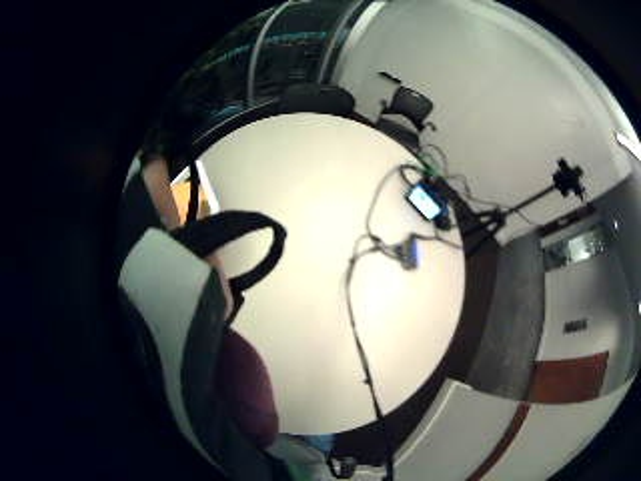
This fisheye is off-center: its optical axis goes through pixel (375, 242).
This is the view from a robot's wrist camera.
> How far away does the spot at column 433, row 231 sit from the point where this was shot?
41.6 centimeters
